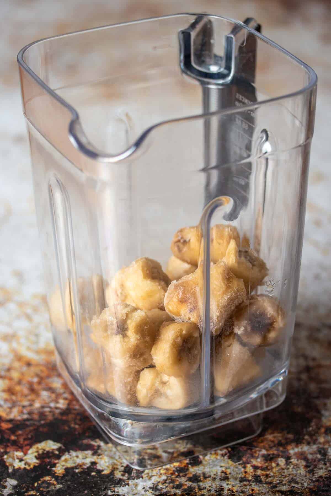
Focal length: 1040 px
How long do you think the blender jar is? 0.224 metres
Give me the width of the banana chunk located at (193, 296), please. 0.035 metres
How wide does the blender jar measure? 0.134 metres
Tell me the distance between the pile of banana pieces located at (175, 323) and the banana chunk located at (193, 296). 0.016 metres
